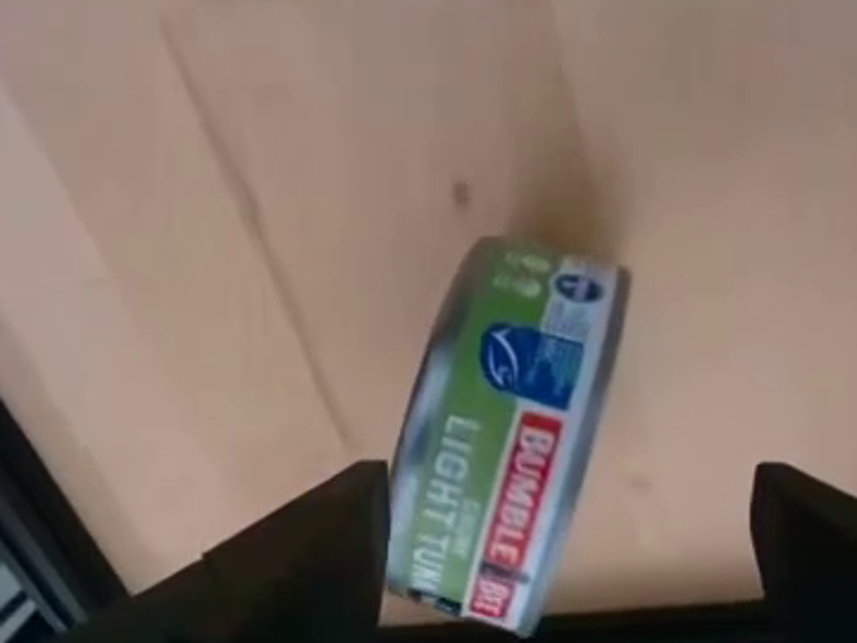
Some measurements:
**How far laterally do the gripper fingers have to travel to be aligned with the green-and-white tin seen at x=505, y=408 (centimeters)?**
left: 1.1 cm

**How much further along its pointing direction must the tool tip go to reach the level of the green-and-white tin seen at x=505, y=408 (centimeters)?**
3.7 cm

